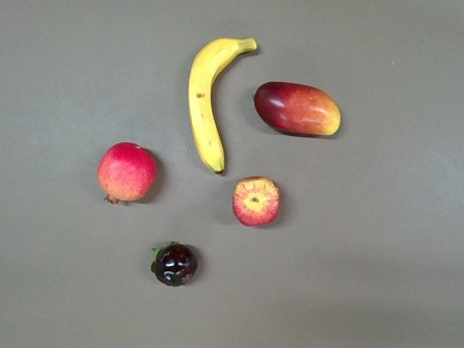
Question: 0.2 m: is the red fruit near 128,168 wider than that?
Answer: No

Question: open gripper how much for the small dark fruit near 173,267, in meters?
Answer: 0.063

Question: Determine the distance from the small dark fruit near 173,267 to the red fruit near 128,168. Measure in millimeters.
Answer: 145

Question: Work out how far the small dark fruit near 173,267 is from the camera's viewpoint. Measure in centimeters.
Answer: 55.6

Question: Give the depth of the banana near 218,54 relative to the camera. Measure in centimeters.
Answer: 54.4

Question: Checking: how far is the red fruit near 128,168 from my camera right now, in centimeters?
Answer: 52.5

